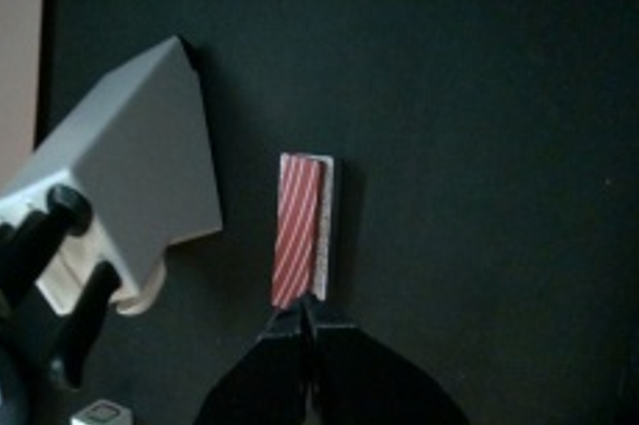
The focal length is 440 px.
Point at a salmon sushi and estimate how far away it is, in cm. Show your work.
Pixel: (304, 231)
Endpoints: (277, 230), (330, 234)
Span in pixels = √((330 − 277)² + (234 − 230)²) = 53 px
Physical span ≈ 3.4 cm
Distance = focal length × physical span / span in pixels = 440 × 3.4 / 53 = 28.2 cm
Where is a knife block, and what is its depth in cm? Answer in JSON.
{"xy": [129, 170], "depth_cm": 24.3}
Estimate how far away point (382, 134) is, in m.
0.28
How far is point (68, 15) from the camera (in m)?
0.38
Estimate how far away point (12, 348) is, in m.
0.46
